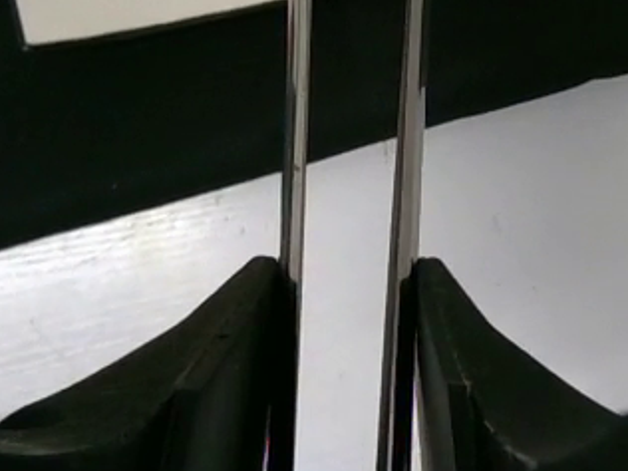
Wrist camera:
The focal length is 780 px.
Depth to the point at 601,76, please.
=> It's 11.6 in away.
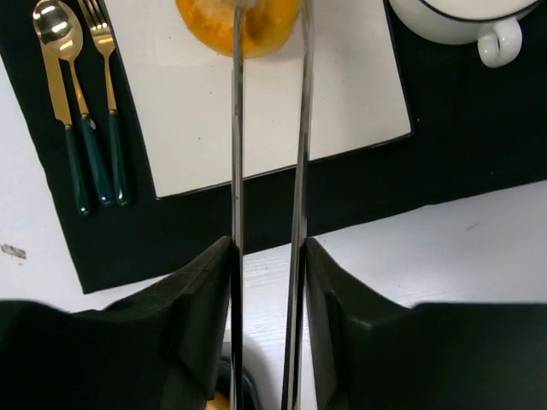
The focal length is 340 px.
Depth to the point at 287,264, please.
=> It's 11.7 in away.
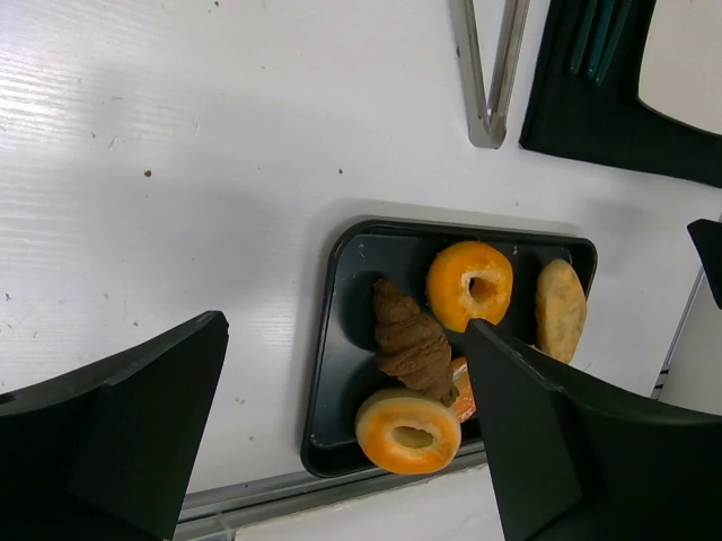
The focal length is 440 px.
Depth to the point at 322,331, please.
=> It's 14.2 in away.
